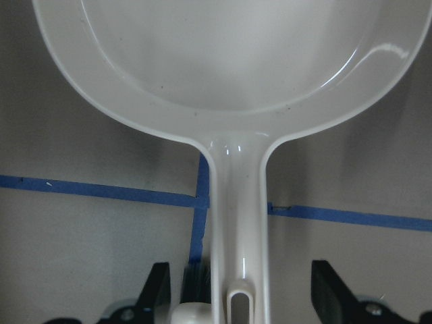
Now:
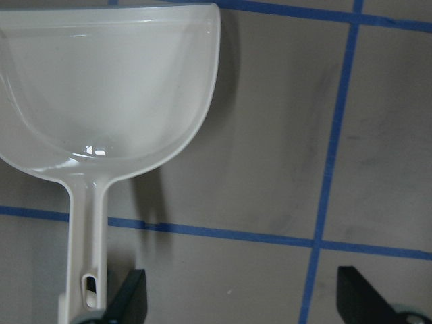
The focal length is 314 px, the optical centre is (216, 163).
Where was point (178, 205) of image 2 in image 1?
[322, 181]
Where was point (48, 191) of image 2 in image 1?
[136, 161]
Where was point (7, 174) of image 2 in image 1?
[77, 136]
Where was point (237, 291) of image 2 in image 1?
[393, 297]
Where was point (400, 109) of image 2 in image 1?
out of view
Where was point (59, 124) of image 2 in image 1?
[155, 61]
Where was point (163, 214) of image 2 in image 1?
[300, 193]
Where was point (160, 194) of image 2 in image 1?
[297, 165]
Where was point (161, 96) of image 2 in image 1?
[313, 15]
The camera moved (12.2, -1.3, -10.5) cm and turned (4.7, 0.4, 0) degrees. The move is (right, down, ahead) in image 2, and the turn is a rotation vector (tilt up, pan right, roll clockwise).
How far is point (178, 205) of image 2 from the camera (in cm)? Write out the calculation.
Same point in image 1: (322, 181)
Lens distortion: small
Corrected for the turn = (322, 181) rotated by (-4.7, -0.4, 0) degrees = (320, 207)
Shift in x = 320 − 178 = 142 px
Pixels from centre = 320 − 216 = 104 px
Depth = (focal length × move right − pixels from centre × move ahead) / shift = (314 × 12.2 − 104 × (-10.5)) / 142 = (3830.8 − (-1092)) / 142 = 4922.8 / 142 = 34.7 cm
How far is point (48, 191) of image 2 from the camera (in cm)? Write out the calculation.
Same point in image 1: (136, 161)
Lens distortion: small
Corrected for the turn = (136, 161) rotated by (-4.7, -0.4, 0) degrees = (133, 187)
Shift in x = 133 − 48 = 85 px
Pixels from centre = 133 − 216 = -83 px
Depth = (focal length × move right − pixels from centre × move ahead) / shift = (314 × 12.2 − (-83) × (-10.5)) / 85 = (3830.8 − 871.5) / 85 = 2959.3 / 85 = 34.8 cm
